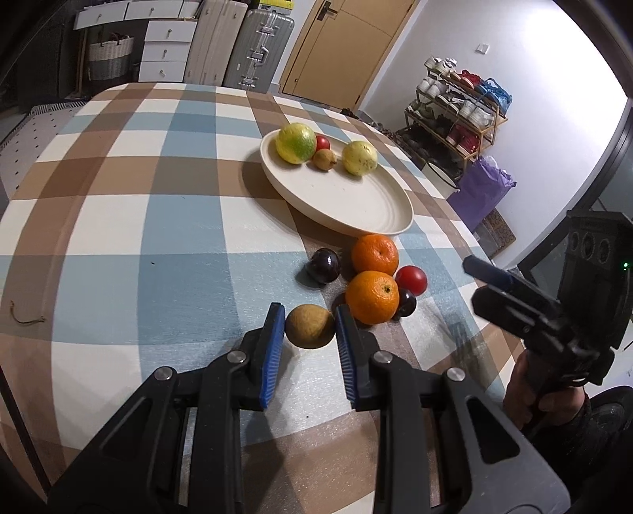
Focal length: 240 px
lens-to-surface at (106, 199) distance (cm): 15
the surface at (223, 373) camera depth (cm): 7
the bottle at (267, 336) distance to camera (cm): bottle not found
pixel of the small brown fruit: (325, 159)
